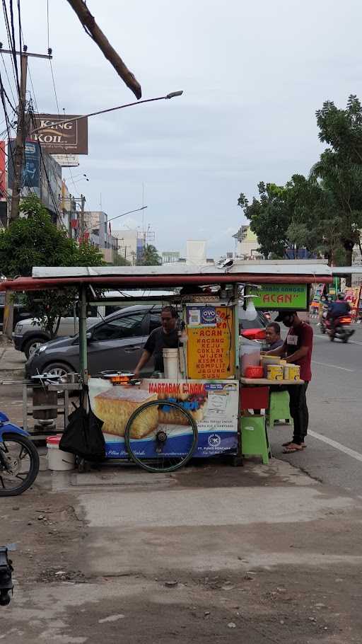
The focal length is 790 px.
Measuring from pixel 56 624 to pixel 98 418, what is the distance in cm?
404

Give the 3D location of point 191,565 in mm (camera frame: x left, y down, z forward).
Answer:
(-78, 1727, 5625)

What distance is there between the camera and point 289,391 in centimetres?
952

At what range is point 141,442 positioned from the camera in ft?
28.0

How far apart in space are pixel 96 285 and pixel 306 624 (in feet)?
16.4

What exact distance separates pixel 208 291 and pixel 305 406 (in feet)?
5.97

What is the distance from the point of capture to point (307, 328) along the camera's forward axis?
9.62 m

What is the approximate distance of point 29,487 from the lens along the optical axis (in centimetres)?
787

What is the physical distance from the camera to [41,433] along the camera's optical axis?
9.97 metres

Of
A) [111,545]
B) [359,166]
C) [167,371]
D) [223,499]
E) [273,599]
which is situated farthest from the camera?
[359,166]

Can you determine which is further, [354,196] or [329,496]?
[354,196]

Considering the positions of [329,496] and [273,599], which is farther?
[329,496]

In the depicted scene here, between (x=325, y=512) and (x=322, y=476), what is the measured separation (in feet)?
4.58

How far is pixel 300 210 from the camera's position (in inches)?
1841

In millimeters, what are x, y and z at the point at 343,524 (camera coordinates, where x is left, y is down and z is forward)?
(-1366, 1692, 6648)

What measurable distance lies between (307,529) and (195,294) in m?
3.40

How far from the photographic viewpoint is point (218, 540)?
6227 mm

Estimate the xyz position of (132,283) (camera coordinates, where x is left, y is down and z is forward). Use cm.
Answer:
(52, -41, 846)

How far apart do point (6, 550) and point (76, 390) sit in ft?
17.9

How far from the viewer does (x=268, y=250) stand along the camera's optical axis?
66250 millimetres

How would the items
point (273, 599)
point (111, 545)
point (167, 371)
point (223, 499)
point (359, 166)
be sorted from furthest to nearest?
point (359, 166) → point (167, 371) → point (223, 499) → point (111, 545) → point (273, 599)

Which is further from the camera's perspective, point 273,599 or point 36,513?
point 36,513

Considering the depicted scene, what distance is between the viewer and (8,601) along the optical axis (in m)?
3.76
